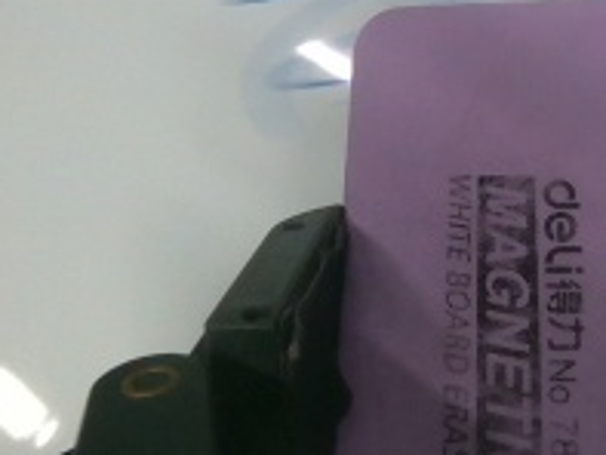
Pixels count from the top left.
**Question:** Is the spot at (352, 431) or is the spot at (189, 256) the farther one from the camera?
[a] the spot at (189, 256)
[b] the spot at (352, 431)
**Answer:** a

**Question:** Is the spot at (198, 179) or is the purple eraser at (524, 305) the farther one from the camera?
[a] the spot at (198, 179)
[b] the purple eraser at (524, 305)
**Answer:** a

**Question:** Is the spot at (506, 312) or is the spot at (38, 244) the farther one from the camera?
[a] the spot at (506, 312)
[b] the spot at (38, 244)
**Answer:** b

**Question:** what depth is the spot at (493, 99) at
[a] 9 cm
[b] 5 cm
[c] 2 cm
[d] 3 cm
**Answer:** a

**Question:** Is the camera more than 10 cm away from the spot at (266, 361)?
[a] No
[b] Yes
**Answer:** a

**Question:** Find the distance between the purple eraser at (524, 305) and the spot at (266, 361).
[a] 7 cm
[b] 5 cm
[c] 3 cm
[d] 2 cm
**Answer:** c

**Question:** Now find how far the spot at (198, 179) is from the spot at (352, 431).
[a] 8 cm
[b] 4 cm
**Answer:** a

